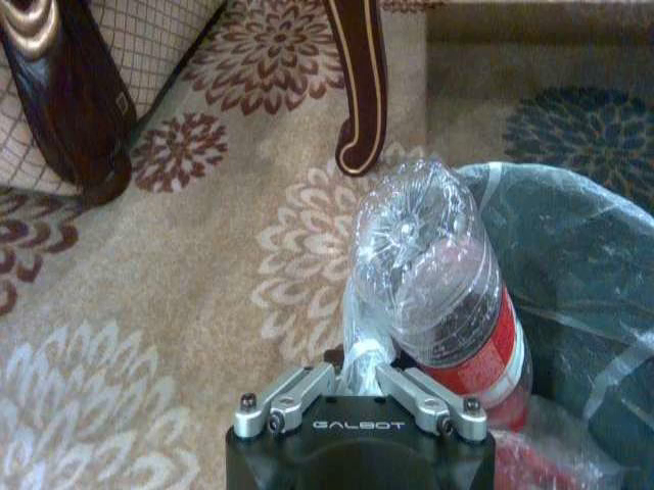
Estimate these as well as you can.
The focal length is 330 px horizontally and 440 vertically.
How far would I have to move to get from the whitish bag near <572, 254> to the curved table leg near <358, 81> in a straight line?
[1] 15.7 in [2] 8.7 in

[1] 15.7 in

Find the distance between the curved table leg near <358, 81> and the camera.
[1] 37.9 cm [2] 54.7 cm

[2] 54.7 cm

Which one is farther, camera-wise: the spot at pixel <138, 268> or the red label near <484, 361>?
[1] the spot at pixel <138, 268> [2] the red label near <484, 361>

[1] the spot at pixel <138, 268>

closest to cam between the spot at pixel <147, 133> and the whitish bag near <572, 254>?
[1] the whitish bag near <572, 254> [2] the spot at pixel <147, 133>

[1] the whitish bag near <572, 254>

